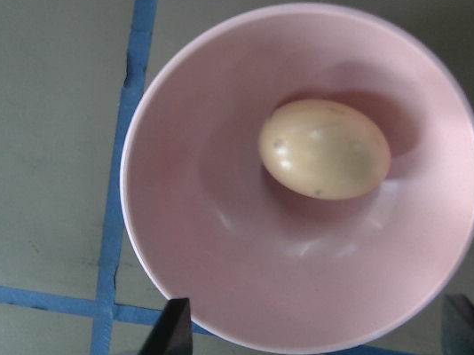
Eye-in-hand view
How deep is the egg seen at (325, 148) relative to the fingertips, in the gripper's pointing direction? 0.4 inches.
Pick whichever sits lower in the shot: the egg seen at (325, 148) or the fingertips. The fingertips.
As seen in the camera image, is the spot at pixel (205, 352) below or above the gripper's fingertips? Below.
